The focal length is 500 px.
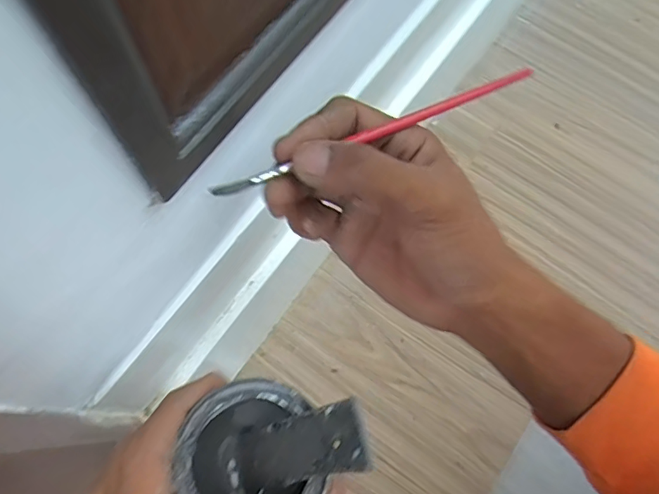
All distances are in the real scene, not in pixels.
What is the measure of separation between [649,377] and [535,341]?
0.06 meters

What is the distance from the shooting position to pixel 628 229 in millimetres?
674

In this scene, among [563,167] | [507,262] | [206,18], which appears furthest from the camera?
[563,167]

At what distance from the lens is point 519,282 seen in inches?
9.75

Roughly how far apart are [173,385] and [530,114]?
24.08 inches

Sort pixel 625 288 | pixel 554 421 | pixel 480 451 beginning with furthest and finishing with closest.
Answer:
pixel 625 288 → pixel 480 451 → pixel 554 421

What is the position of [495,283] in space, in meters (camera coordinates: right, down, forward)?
(0.082, 0.018, 0.245)

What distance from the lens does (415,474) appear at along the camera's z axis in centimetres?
56.9

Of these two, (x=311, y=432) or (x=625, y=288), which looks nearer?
(x=311, y=432)

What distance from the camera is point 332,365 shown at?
23.82 inches

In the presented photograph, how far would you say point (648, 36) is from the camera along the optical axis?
791 mm

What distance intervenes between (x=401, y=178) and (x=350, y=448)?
11.4 cm

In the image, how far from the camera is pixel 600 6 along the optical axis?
2.613 feet

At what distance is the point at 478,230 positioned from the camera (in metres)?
0.23

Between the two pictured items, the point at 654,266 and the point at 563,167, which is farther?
the point at 563,167

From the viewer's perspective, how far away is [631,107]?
0.75 metres

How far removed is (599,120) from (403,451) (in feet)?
1.81

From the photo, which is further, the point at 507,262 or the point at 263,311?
the point at 263,311

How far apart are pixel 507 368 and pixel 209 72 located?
219 millimetres

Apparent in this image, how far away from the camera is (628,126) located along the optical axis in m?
0.74

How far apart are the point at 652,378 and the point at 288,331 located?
16.30 inches

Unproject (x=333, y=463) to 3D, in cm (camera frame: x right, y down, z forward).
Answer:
(0.2, 8.7, 20.1)

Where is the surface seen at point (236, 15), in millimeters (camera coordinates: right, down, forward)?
(-39, -96, 209)
